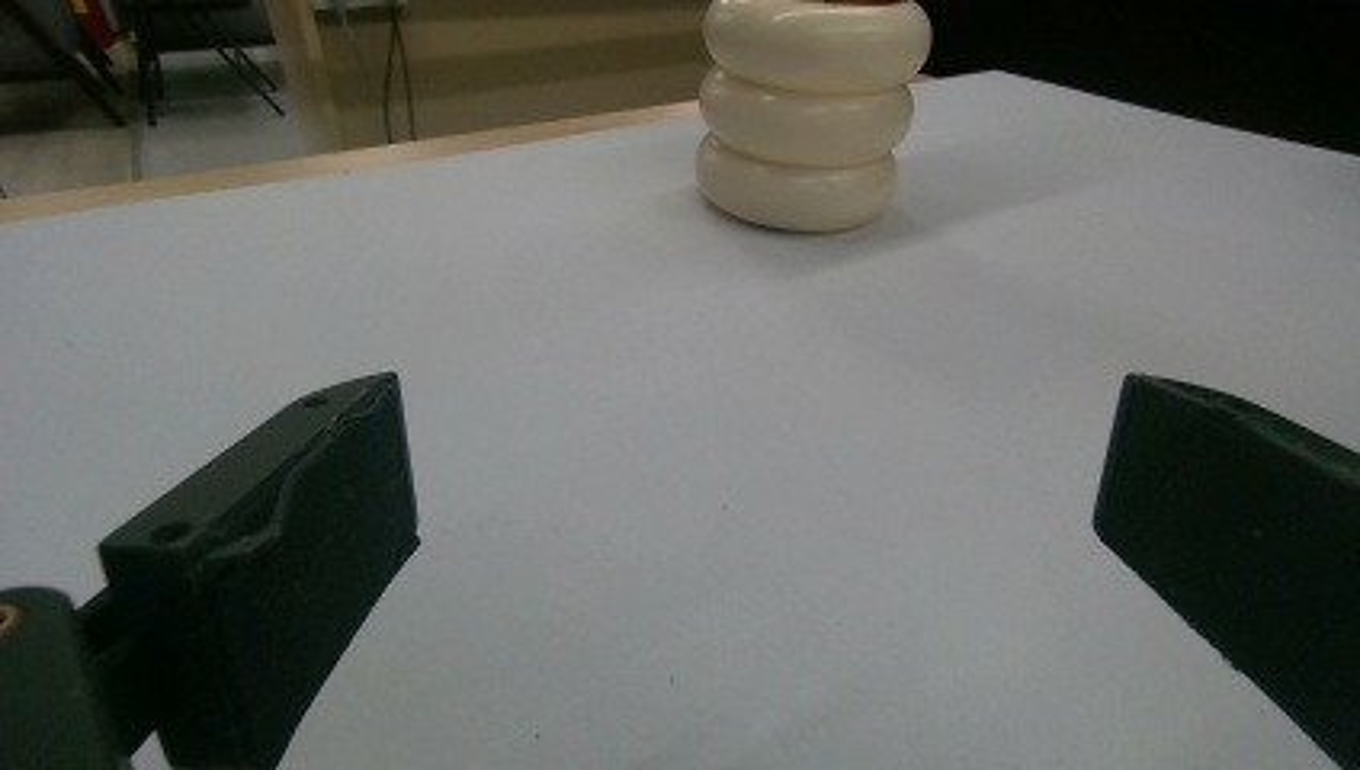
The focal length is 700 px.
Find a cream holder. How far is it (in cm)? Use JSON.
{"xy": [806, 97], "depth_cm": 30.6}
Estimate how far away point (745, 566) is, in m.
0.177
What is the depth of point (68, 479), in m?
0.190
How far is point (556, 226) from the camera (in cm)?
33.9
